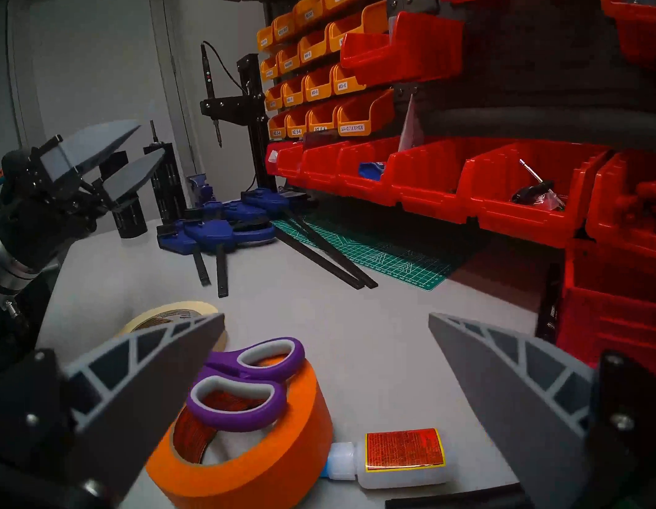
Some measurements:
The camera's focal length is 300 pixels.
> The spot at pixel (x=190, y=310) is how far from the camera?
326 millimetres
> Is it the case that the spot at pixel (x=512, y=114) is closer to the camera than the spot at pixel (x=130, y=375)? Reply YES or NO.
NO
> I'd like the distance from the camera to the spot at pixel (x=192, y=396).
176 millimetres
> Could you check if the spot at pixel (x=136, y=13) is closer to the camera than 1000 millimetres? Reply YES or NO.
NO
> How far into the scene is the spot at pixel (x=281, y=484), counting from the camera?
141 millimetres
